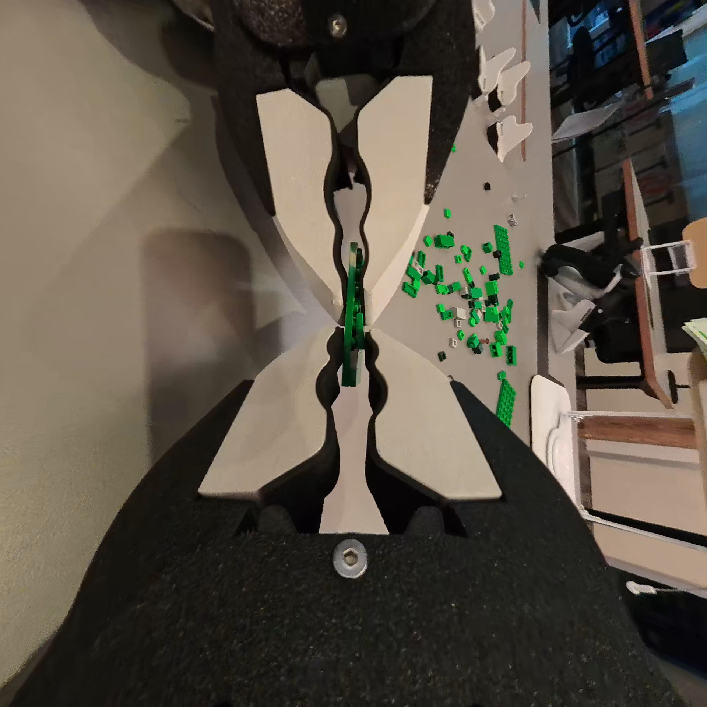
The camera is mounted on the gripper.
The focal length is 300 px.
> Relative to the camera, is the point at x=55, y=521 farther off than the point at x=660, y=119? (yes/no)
No.
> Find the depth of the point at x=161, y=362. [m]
Roughly 0.136 meters.
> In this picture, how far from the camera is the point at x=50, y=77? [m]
Roughly 0.121 meters.
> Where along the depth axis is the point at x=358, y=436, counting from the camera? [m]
Roughly 0.207 meters.
